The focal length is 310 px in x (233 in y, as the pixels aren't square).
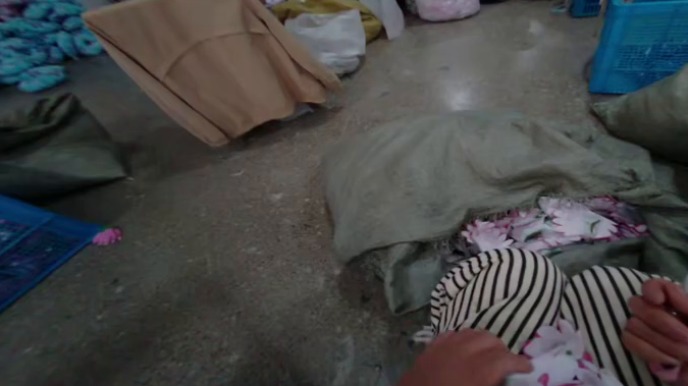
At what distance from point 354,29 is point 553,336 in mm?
1756

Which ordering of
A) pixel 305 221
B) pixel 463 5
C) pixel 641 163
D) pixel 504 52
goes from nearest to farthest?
pixel 641 163 < pixel 305 221 < pixel 504 52 < pixel 463 5

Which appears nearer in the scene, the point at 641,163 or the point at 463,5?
the point at 641,163

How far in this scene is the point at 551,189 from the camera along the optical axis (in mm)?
610

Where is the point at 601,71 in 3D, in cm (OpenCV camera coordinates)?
(90.8, -58.2, 88.2)

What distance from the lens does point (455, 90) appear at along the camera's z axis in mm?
1260

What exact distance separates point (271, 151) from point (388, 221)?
870 millimetres

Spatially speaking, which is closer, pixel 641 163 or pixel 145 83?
pixel 641 163

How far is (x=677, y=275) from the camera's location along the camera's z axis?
0.39 metres

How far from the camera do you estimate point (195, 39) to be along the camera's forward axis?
1045 mm

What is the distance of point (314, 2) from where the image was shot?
171.9 centimetres

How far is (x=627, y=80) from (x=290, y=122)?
1.43m

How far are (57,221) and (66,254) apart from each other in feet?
0.55

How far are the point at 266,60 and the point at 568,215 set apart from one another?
114.3 cm

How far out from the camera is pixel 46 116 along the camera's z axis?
154.8cm

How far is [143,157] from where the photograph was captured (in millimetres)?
1645

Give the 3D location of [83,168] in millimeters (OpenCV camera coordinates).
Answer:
(-954, -137, 1516)

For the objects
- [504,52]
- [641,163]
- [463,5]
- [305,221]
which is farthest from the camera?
[463,5]

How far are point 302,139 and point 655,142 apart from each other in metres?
1.24

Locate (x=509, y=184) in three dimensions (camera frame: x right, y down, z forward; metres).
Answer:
(0.371, -0.022, 0.643)

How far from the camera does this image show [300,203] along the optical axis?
1.13 meters

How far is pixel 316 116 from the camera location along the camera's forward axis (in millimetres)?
1479

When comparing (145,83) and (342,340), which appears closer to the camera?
(342,340)
